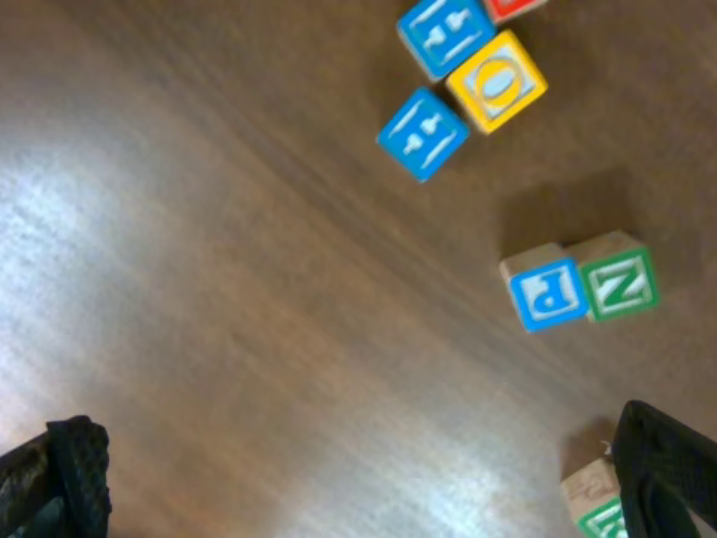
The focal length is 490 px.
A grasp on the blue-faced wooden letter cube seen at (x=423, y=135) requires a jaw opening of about 0.03 metres.
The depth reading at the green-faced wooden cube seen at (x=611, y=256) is 0.22 metres.
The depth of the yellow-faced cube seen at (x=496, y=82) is 0.20 metres.
